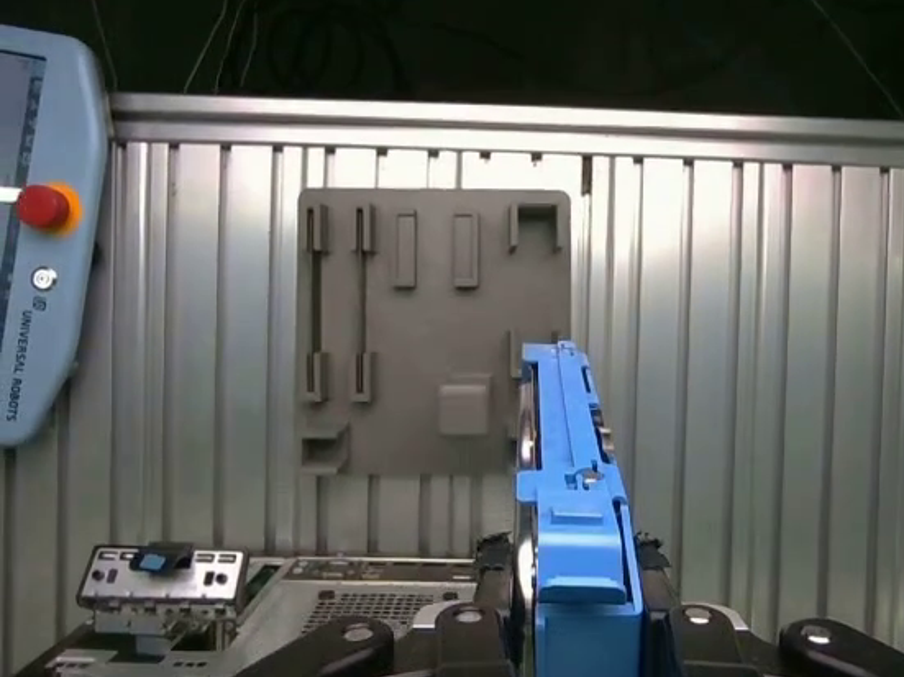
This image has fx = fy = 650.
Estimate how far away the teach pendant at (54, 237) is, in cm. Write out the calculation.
Real size ≈ 25.9 cm
Endpoints: (54, 35), (54, 400)
Size in the image = 400 - 35 = 365 px
Depth = focal length × real size / size in the image = 650 × 25.9 / 365 = 46.1 cm
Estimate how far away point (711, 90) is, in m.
1.320
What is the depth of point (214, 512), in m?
0.498
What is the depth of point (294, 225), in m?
0.495
